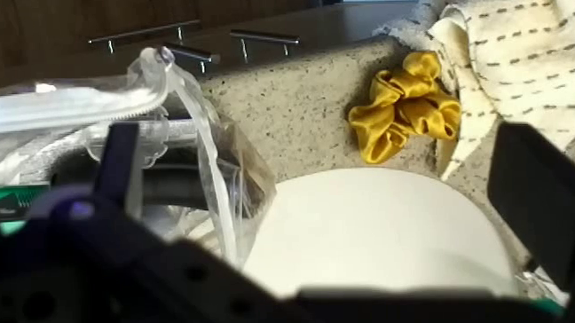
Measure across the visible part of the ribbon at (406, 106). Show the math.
Actual size: about 8.8 cm
Endpoints: (349, 128), (448, 92)
Size in the image = sqrt((448 - 349)^2 + (128 - 92)^2) = 105 px
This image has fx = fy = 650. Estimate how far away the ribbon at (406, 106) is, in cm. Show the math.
Distance = focal length * actual size / size in the image = 650 * 8.8 / 105 = 54.5 cm
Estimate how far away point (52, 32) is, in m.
1.320
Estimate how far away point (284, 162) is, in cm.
53.8
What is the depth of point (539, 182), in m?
0.137
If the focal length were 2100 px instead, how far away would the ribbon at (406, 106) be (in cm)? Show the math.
Distance = focal length * actual size / size in the image = 2100 * 8.8 / 105 = 176.0 cm
